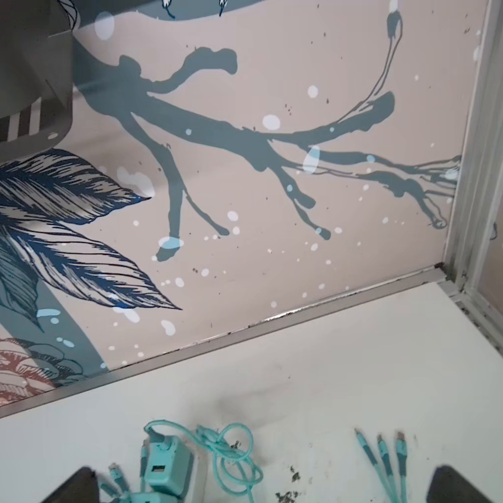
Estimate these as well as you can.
Find the true width of the teal charger plug near 170,454. Answer in a sentence.
Answer: The teal charger plug near 170,454 measures 43 mm across.
what is distance of the teal charger plug near 170,454 to the camera
Answer in a sentence.
Answer: Along the camera's viewing axis, the teal charger plug near 170,454 is 310 mm out.
